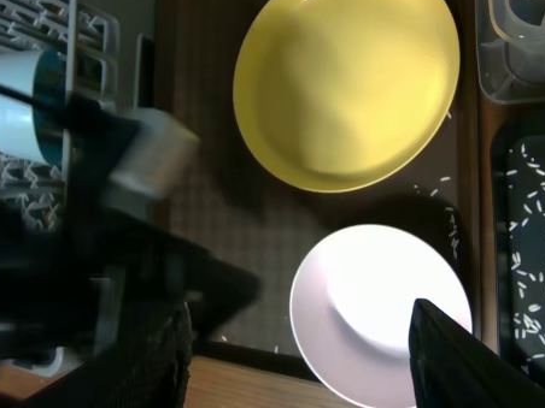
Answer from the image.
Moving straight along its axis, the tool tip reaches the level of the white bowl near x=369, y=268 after 6.9 inches.
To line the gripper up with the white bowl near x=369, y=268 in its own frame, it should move 2.2 inches to the right and 4.3 inches down.
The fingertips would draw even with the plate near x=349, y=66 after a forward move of 10.3 inches.
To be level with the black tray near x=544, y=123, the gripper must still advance 7.1 inches.
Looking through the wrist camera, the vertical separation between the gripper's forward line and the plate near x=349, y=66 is 1.2 inches up.
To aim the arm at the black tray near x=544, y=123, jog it 6.4 inches to the right and 0.2 inches up.
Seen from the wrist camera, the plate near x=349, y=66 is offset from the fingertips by 1.6 inches to the right.
